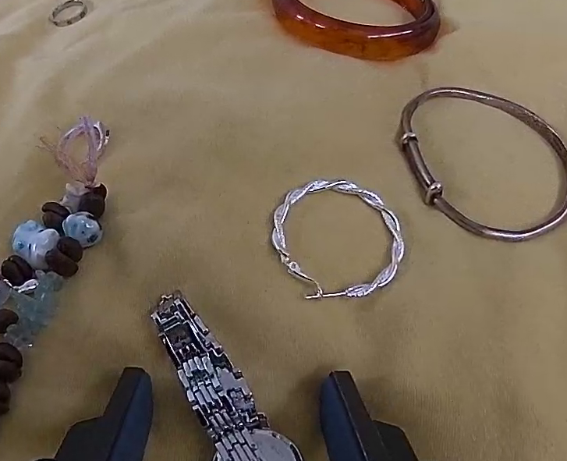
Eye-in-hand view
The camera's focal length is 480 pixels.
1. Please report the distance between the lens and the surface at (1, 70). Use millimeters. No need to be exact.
188
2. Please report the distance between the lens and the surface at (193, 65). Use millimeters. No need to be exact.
180
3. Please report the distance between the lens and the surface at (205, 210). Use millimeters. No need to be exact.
141
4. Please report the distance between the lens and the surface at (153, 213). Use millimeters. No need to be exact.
140
